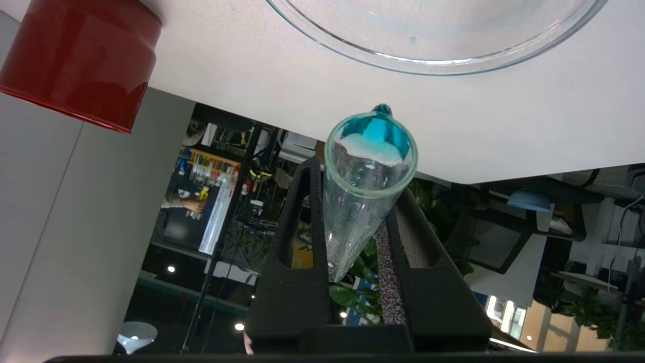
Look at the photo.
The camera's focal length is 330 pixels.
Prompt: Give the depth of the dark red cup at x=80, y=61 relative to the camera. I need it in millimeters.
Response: approximately 203 mm

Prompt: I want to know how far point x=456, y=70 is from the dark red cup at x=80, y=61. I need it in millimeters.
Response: approximately 221 mm

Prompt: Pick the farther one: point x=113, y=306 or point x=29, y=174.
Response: point x=113, y=306

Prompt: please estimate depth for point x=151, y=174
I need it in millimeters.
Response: approximately 797 mm

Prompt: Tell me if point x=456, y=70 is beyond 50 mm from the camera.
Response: yep

